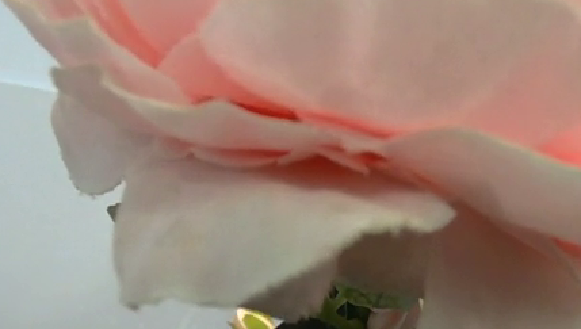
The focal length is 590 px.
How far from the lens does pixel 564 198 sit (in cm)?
6.1

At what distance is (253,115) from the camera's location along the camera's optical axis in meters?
0.065

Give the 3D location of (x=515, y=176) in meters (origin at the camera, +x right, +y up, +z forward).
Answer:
(0.024, -0.001, 0.061)

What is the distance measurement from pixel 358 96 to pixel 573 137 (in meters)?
0.025

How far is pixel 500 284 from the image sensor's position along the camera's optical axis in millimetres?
68

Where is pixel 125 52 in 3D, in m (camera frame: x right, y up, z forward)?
(-0.018, 0.012, 0.070)

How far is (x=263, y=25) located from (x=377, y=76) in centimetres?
1.3

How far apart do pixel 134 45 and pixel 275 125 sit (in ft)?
0.064

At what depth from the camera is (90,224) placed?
49.1 cm

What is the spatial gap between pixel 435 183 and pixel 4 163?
43.9 cm

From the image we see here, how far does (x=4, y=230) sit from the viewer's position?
0.450 metres

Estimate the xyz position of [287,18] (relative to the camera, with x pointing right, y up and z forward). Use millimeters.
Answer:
(0, 14, 60)

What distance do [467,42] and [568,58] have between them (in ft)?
0.035

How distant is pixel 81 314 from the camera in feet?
1.623

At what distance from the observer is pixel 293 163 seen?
6.8 centimetres

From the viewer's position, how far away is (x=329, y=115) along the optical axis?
2.50 inches

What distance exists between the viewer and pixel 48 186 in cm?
46.8

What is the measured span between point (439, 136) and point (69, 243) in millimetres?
466
